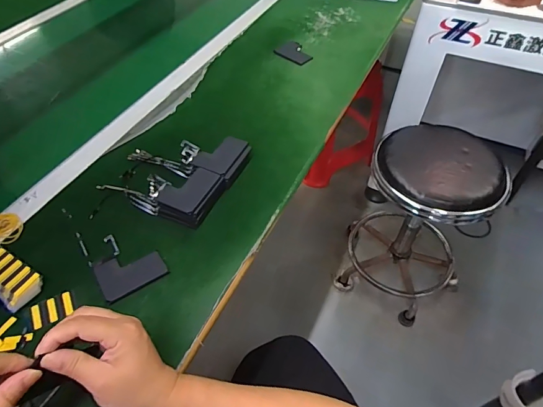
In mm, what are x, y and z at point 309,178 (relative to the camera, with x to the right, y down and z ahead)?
(157, -104, 1552)

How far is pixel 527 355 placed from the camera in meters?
1.149

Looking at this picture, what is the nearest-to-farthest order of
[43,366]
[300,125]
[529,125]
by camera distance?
1. [43,366]
2. [300,125]
3. [529,125]

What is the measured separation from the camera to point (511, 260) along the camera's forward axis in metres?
1.303

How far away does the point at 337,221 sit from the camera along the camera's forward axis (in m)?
1.460

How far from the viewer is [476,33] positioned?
95.9cm

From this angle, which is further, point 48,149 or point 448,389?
point 448,389

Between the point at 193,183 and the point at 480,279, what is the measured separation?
1134 millimetres

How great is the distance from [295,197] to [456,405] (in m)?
0.864

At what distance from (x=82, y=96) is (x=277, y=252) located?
821mm

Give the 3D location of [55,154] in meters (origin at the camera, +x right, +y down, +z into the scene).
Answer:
(-0.379, -0.087, 0.645)

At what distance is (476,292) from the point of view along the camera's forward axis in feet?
4.101

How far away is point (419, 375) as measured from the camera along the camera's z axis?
1155 mm

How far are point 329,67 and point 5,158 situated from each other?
0.599 m

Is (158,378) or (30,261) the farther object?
(30,261)

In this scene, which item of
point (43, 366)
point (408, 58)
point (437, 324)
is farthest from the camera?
point (437, 324)

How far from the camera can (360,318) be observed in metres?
1.241

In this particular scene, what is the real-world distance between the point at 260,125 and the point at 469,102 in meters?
1.339

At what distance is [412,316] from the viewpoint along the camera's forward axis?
1178 millimetres

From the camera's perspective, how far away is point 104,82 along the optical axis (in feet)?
2.535

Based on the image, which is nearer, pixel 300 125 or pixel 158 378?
pixel 158 378

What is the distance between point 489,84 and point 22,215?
1.682 metres

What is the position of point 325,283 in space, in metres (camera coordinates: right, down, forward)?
(0.183, 0.275, 1.292)
